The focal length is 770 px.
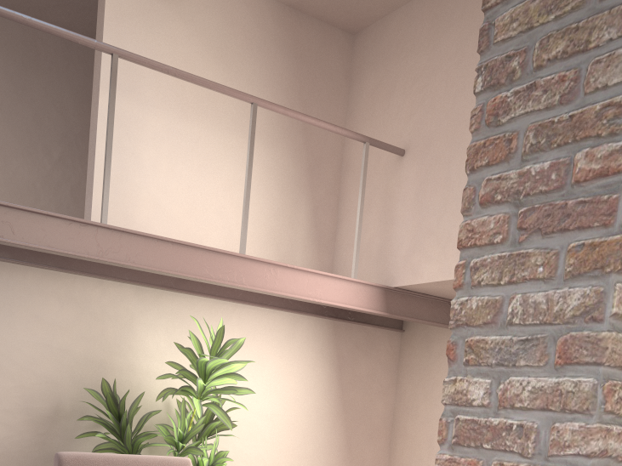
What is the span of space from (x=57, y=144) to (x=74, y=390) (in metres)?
2.75

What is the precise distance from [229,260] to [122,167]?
43.7 inches

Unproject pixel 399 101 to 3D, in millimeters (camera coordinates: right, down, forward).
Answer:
(647, -903, 6083)

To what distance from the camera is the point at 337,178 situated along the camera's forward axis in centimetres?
655

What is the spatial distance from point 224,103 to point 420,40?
4.76 feet

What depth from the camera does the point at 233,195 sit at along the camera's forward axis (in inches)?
238

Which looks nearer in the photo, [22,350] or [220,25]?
[22,350]

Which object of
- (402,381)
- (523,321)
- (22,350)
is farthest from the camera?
(402,381)

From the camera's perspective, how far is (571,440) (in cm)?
127

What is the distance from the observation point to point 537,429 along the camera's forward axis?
134 centimetres

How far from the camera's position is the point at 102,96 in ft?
18.5

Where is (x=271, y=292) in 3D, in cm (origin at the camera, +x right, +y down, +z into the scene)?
(-25, 37, 513)

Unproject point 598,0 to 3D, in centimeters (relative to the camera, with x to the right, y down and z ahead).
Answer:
(50, -38, 148)

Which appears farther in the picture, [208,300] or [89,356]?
[208,300]

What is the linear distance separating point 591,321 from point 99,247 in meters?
3.72

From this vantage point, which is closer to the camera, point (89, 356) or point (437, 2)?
point (89, 356)

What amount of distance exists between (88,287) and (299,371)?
5.52 ft

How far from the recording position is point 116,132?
222 inches

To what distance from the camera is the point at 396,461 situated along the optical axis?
6.26 metres

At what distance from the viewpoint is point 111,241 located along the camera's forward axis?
4.66 metres

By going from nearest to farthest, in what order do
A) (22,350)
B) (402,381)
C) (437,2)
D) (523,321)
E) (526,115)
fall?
(523,321)
(526,115)
(22,350)
(437,2)
(402,381)

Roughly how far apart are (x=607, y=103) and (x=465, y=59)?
4255 mm

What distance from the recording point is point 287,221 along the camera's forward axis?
6247 millimetres
